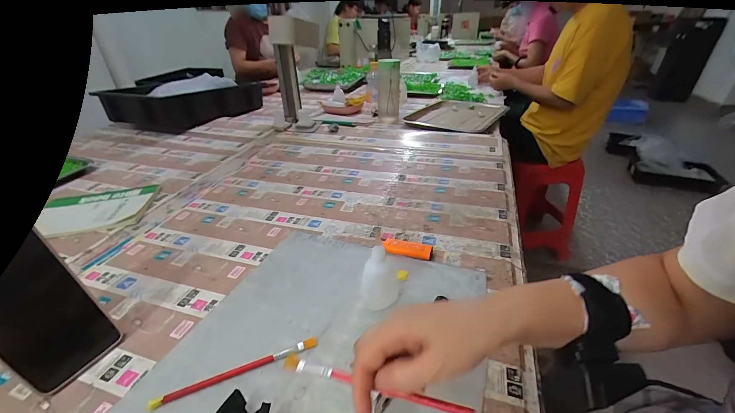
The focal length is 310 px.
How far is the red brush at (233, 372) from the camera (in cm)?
30.7
